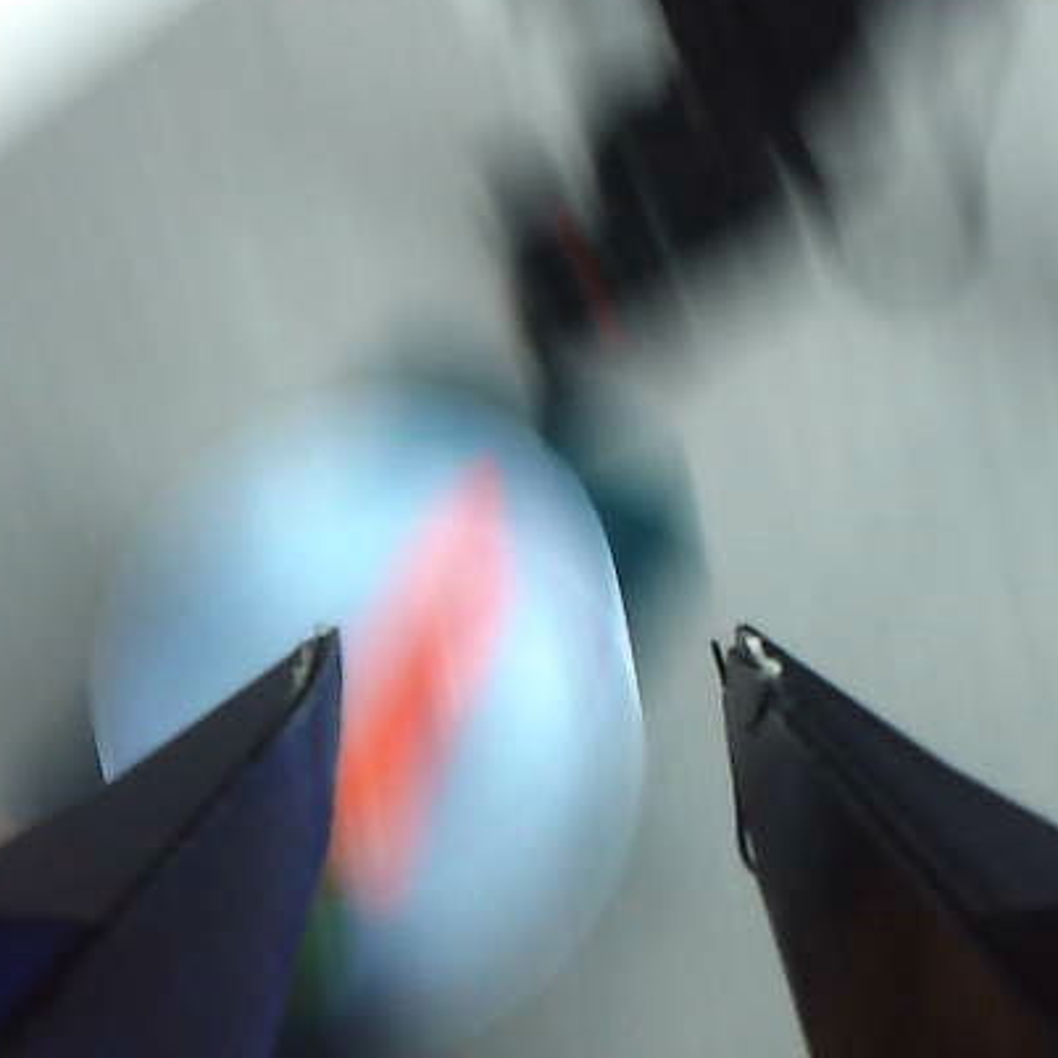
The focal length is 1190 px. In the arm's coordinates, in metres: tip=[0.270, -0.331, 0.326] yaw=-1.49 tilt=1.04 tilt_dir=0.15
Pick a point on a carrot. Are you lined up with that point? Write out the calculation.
Carrot: at (425, 677)
Where the gripper would land, going straight down: below the picture
Error right in the picture ≈ -0.079 m
Error up in the picture ≈ 0.159 m
Picture right, in the arm's axes = (cos(yaw), sin(yaw)) = (cos(-1.49), sin(-1.49)) = (0.081, -0.997)
Picture up, in the arm's axes = (-sin(yaw), cos(yaw)) = (0.997, 0.081)
Move = error right × picture right + error up × picture up = -0.079 × (0.081, -0.997) + 0.159 × (0.997, 0.081) = (0.152, 0.092) m
Target = tip + move = (0.270, -0.331) + (0.152, 0.092) = (0.422, -0.239) m
Length of the move = √(0.152² + 0.092²) = 0.178 m
Lined up (within 0.02 m)? 0.178 ≥ 0.02, so no
